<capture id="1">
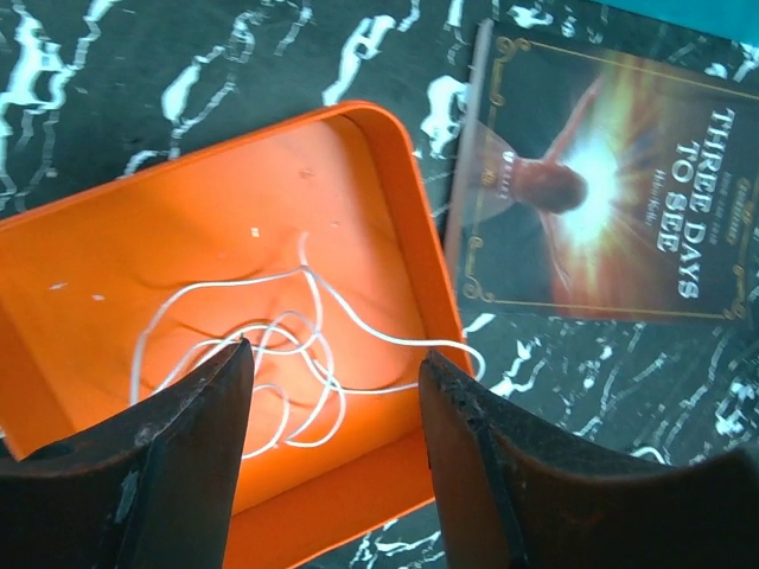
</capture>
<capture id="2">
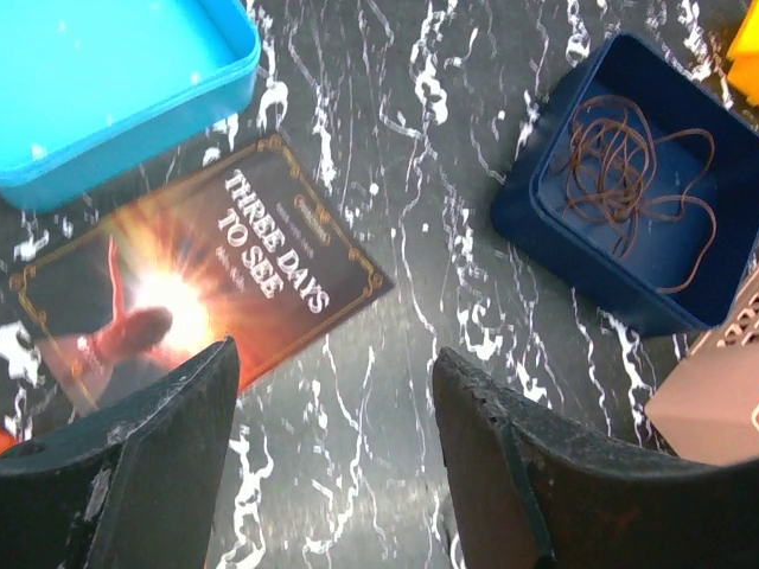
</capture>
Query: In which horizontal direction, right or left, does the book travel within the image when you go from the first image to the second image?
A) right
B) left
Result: B
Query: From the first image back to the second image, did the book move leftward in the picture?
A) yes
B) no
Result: A
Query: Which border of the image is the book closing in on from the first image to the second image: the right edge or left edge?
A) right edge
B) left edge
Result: B
